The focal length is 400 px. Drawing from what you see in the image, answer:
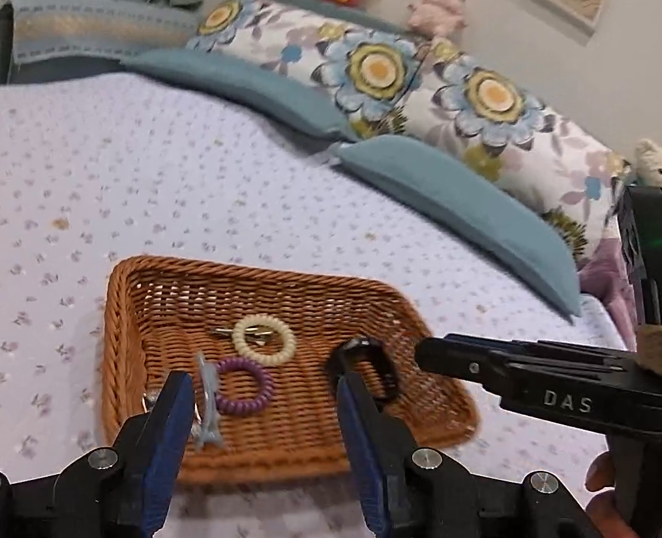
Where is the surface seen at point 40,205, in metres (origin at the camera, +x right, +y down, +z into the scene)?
(-0.331, -0.077, 0.374)

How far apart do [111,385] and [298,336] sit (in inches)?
8.14

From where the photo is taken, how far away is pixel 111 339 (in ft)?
0.732

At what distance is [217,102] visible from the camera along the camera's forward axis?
88.4cm

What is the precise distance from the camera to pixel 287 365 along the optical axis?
336 mm

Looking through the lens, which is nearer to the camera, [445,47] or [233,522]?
[233,522]

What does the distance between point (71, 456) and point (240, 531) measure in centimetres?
11.9

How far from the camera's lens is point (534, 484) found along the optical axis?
0.072 metres

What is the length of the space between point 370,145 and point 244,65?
412 millimetres

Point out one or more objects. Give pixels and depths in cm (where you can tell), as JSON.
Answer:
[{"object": "wicker basket", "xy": [121, 340], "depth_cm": 22.6}, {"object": "cream spiral hair tie", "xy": [263, 340]}, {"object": "black band", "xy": [365, 364]}, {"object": "purple spiral tie", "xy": [245, 385]}, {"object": "blue-grey clip", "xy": [210, 415], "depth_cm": 25.4}]

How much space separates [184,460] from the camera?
18.2 centimetres

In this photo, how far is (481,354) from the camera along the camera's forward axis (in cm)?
18.8

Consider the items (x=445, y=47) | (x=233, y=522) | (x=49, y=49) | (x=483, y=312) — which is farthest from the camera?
(x=445, y=47)

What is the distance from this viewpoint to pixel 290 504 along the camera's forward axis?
0.809 ft

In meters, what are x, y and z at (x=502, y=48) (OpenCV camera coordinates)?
(0.592, -0.715, 1.101)

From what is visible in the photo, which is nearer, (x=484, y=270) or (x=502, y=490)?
(x=502, y=490)

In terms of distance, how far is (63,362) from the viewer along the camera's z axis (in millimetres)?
247

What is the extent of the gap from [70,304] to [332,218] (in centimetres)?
46.2
